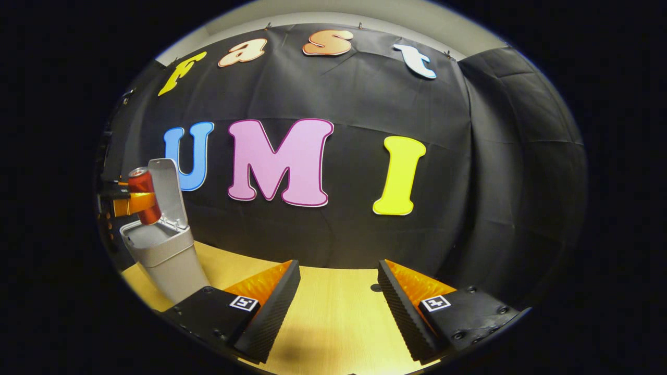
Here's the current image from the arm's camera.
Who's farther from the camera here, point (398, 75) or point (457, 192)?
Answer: Point (457, 192)
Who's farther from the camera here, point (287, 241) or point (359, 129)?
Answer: Point (287, 241)
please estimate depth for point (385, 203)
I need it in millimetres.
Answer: 543 mm
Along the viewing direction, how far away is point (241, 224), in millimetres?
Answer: 545 mm
